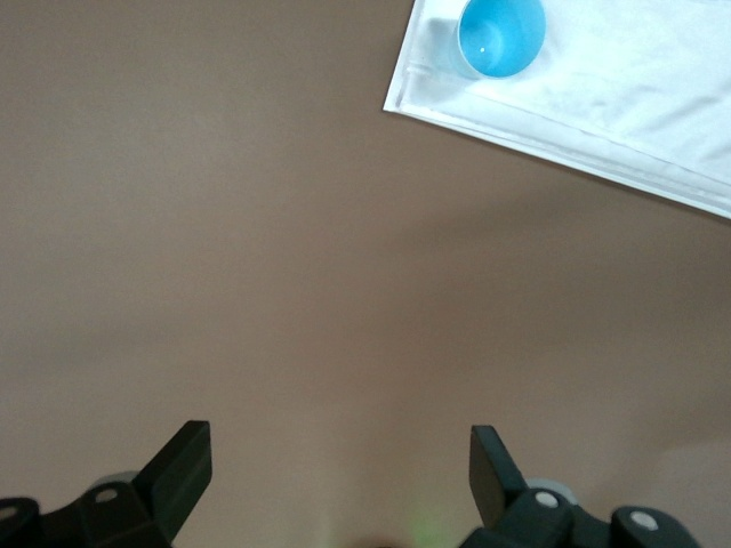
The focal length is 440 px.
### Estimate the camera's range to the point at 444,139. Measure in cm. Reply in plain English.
Relative to the camera, the point at 444,139 sits at a depth of 48.1 centimetres.

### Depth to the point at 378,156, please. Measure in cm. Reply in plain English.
From the lens, the point at 378,156 is about 48.5 centimetres away.

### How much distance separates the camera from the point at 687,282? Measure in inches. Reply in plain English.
The point at 687,282 lies at roughly 21.4 inches from the camera.

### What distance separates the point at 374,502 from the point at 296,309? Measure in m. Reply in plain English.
The 3D distance between the point at 374,502 and the point at 296,309 comes to 0.318 metres.

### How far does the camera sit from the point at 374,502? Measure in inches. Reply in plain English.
From the viewpoint of this photo, the point at 374,502 is 25.1 inches away.

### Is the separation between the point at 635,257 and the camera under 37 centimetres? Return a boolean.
false

